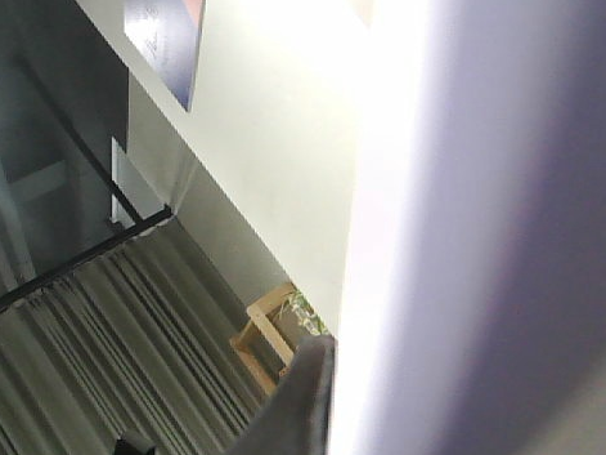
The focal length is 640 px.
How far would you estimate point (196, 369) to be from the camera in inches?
161.32

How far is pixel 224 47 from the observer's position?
139.3cm

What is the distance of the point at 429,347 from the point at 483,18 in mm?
37

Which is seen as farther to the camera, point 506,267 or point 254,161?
point 254,161

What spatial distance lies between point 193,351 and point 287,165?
115.51 inches

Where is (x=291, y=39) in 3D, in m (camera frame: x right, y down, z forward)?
(-0.021, -0.348, 1.173)

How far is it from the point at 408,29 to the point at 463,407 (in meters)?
0.050

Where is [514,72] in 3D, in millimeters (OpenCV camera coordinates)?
(20, -15, 60)

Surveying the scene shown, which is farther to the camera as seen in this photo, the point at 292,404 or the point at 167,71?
the point at 167,71

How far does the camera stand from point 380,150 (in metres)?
0.086

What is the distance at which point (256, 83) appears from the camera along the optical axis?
136.1 cm

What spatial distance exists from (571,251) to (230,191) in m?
1.718

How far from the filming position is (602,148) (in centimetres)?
6.0

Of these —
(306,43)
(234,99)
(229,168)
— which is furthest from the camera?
(229,168)

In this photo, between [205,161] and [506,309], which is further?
[205,161]

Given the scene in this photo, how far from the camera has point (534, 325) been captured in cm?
7.7

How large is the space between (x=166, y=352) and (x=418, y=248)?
4.194 meters

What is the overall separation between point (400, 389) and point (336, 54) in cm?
106.4

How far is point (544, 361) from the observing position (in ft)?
0.350

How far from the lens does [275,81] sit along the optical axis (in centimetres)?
129.6

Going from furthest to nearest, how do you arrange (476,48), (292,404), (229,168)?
(229,168) → (292,404) → (476,48)

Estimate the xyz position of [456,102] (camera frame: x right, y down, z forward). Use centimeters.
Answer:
(1.7, -1.4, 6.9)

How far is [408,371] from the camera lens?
74 millimetres
